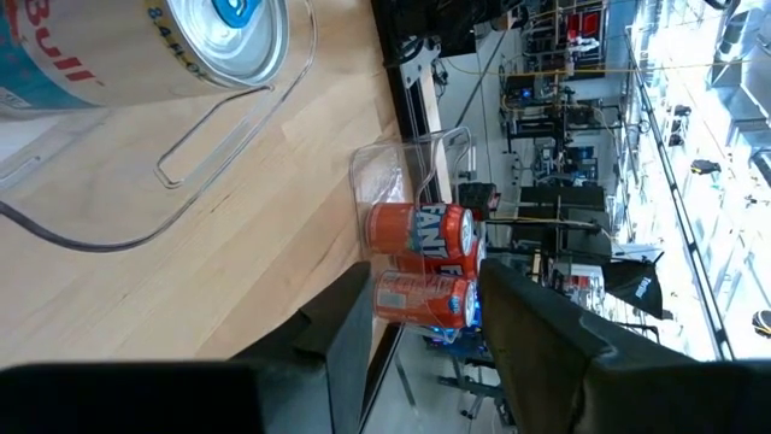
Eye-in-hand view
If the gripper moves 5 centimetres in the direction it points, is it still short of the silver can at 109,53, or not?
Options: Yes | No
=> No
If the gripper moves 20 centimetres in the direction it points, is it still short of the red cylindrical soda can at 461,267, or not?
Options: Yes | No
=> Yes
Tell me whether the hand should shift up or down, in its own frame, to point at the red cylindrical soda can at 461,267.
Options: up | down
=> down
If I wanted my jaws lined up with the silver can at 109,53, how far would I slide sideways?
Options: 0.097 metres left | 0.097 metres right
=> 0.097 metres left
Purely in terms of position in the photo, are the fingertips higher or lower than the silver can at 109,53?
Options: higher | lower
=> lower
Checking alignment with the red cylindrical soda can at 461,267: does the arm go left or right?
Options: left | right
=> right
